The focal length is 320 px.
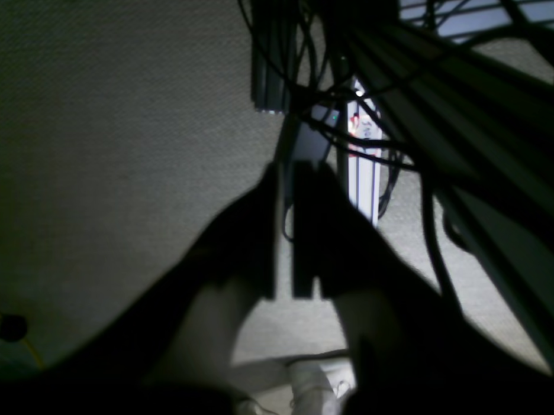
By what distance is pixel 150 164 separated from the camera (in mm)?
682

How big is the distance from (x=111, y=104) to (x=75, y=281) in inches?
21.20

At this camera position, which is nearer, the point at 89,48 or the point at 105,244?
the point at 89,48

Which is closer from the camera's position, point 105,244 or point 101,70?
point 101,70

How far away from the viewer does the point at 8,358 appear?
112.5 centimetres

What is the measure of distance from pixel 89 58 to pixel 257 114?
0.302m

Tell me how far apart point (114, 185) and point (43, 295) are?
0.480m

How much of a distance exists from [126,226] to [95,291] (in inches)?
10.87

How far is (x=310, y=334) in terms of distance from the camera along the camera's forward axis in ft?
2.845

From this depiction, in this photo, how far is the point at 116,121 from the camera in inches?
25.09

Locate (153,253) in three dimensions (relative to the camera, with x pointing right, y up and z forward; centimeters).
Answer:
(-30.7, -11.5, 82.6)

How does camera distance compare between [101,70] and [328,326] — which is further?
[328,326]

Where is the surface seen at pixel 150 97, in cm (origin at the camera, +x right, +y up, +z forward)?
(-22.9, 20.1, 60.6)

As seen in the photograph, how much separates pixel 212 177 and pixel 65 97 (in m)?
0.299

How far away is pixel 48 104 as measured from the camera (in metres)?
0.631

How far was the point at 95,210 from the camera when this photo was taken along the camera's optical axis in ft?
2.493

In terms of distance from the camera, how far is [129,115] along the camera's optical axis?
62.9 cm

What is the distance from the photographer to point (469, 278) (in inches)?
32.80

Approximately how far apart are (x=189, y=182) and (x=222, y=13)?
0.327m

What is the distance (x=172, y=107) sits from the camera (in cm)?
61.3

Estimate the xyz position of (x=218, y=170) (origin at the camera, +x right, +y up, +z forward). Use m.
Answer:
(-0.121, 0.077, 0.680)
